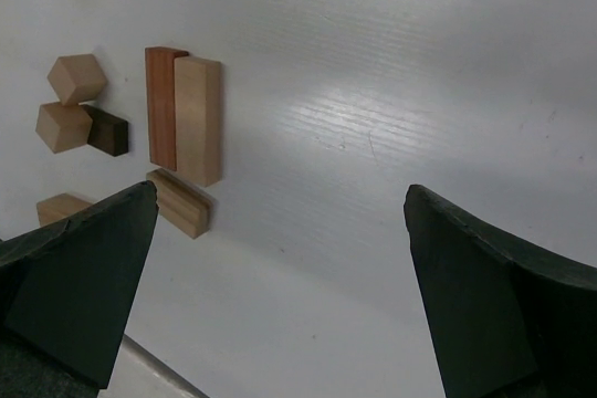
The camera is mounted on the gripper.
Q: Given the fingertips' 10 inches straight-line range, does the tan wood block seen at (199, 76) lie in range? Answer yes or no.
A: yes
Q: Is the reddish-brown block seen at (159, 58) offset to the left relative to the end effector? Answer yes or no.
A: yes
